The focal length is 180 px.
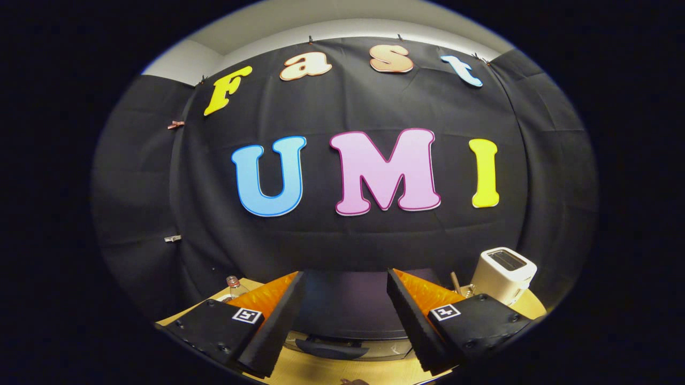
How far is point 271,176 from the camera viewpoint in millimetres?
575

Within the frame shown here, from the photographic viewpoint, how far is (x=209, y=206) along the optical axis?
59.5 centimetres

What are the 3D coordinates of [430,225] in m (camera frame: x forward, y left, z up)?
(0.555, -0.289, -0.105)

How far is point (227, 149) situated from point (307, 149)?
37.0cm

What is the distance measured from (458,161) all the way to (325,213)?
520mm

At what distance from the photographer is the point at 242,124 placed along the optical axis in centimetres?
56.5

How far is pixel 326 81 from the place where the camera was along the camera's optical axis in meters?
0.539

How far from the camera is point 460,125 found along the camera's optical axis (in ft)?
1.685

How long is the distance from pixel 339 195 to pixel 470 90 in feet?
2.724

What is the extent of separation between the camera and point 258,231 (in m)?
0.600

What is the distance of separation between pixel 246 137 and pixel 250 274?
67.0cm

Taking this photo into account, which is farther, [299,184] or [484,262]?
[299,184]

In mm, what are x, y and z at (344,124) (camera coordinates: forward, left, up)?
(547, 10, 291)

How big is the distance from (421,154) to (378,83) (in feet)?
1.207

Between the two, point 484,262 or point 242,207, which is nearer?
point 484,262

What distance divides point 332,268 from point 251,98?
877mm

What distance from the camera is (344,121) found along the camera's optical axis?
21.52 inches

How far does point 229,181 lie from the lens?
587 mm

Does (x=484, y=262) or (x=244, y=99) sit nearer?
(x=484, y=262)

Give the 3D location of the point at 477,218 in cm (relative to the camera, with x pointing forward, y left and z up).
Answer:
(53.7, -50.0, -8.6)

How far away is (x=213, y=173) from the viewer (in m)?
0.589
